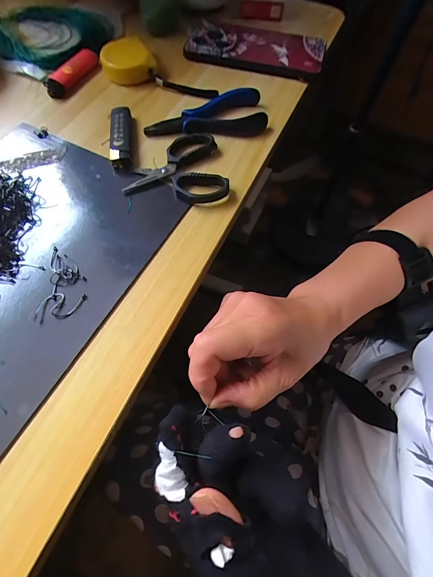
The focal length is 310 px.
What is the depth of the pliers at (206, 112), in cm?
31.5
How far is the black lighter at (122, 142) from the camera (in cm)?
29.8
